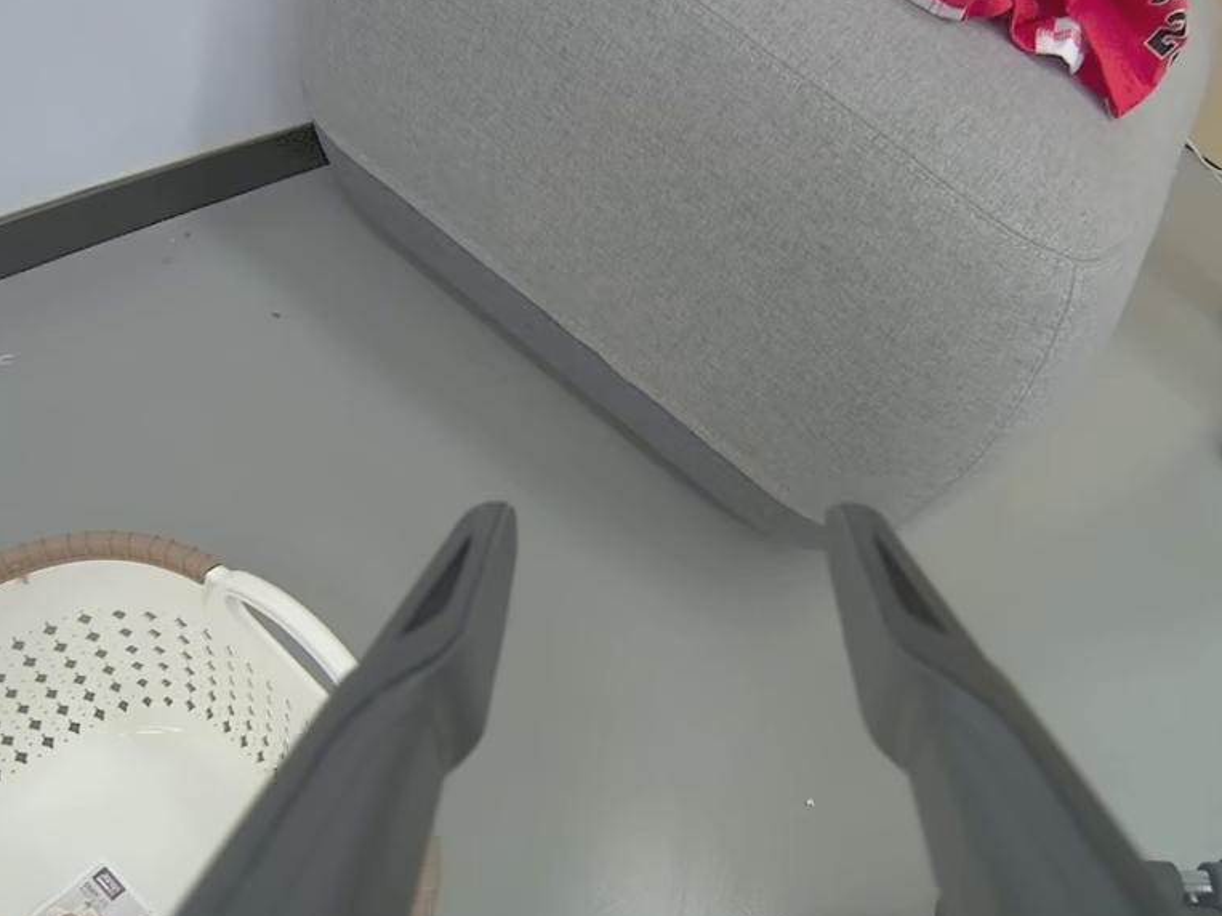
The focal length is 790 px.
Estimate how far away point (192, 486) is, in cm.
48.1
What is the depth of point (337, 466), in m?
0.53
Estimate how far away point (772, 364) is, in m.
0.45
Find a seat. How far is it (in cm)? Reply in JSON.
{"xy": [721, 183], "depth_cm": 41.1}
